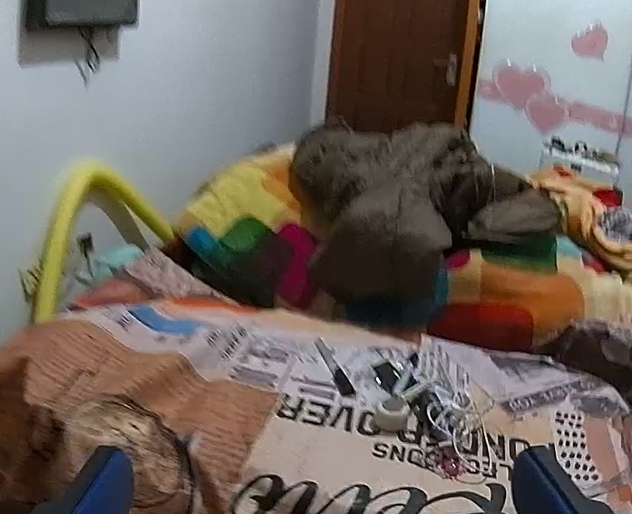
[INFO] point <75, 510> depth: 7.7 centimeters
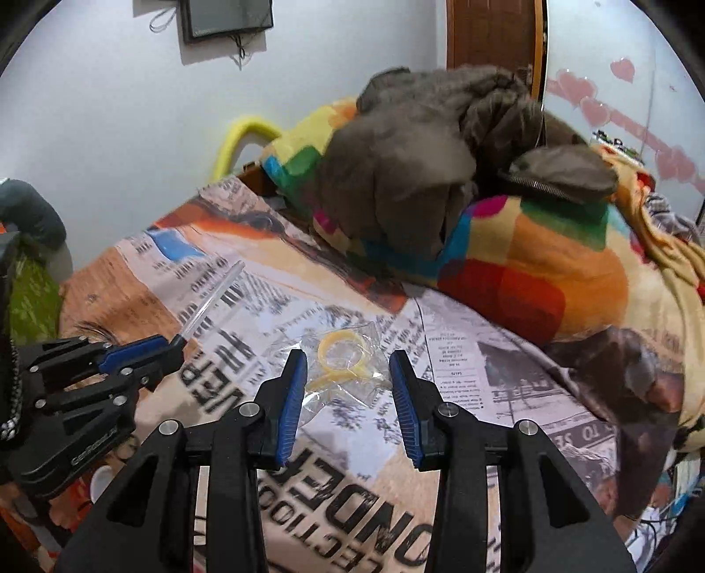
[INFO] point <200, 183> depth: 101.6 centimeters
